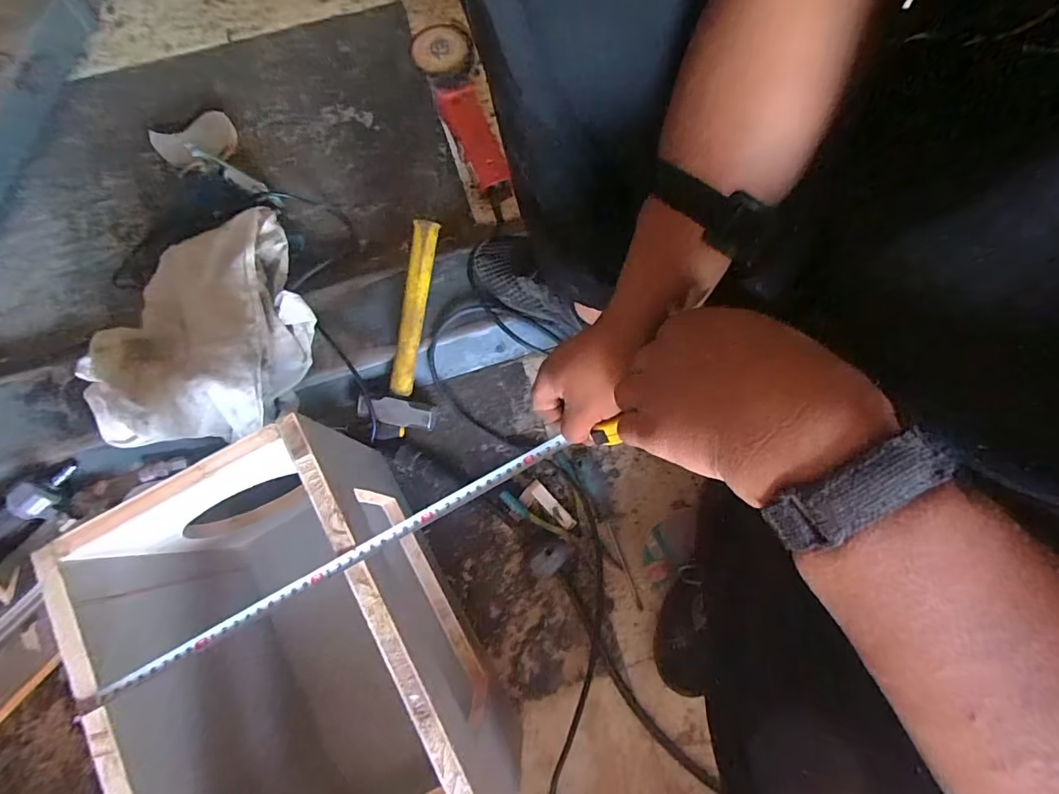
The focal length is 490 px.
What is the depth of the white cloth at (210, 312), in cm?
62.4
